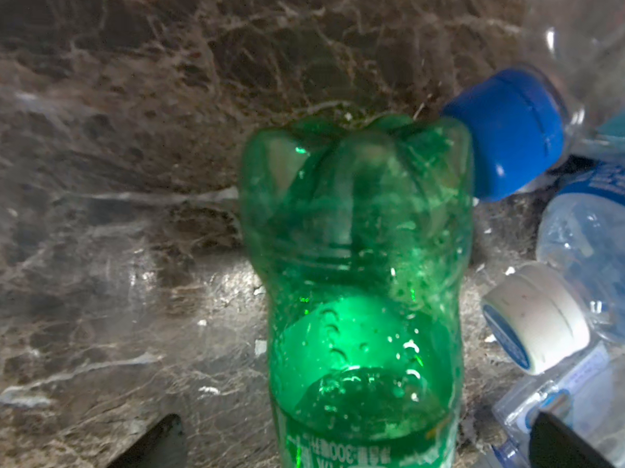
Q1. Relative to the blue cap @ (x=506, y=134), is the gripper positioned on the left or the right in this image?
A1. Left.

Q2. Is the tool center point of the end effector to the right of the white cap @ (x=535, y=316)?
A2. No.

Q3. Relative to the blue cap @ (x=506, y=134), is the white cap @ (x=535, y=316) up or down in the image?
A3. Down.

